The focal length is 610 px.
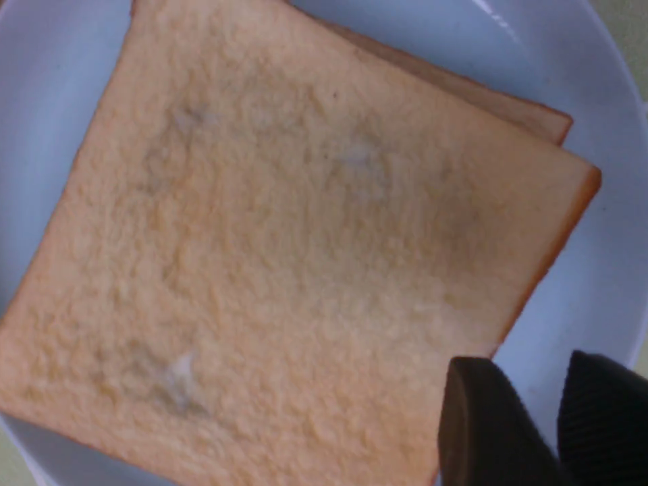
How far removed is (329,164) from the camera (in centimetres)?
14.8

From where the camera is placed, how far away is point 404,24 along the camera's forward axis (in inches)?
6.63

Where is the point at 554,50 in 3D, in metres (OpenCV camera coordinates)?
(0.061, -0.051, 0.166)

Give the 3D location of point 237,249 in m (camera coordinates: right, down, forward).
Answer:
(-0.021, 0.002, 0.149)

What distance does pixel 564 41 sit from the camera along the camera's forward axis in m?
0.164

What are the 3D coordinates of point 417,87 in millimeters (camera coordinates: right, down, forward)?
(22, -37, 148)

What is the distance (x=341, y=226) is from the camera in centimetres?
14.9

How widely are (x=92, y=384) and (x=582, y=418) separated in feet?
0.362

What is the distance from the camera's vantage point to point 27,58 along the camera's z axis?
0.535 feet

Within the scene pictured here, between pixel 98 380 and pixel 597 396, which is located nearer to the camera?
pixel 597 396

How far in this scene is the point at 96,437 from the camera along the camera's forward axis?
0.151 meters

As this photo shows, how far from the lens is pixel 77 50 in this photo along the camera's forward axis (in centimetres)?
16.6

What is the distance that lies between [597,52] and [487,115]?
0.128 feet

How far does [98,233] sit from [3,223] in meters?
0.041

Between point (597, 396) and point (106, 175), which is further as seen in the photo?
point (106, 175)

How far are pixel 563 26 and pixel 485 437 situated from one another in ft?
0.383

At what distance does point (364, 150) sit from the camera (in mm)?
148

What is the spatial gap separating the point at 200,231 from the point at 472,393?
77 millimetres

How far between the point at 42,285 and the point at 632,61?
175 millimetres

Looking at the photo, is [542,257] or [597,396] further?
[542,257]

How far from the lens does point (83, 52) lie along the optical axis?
167mm
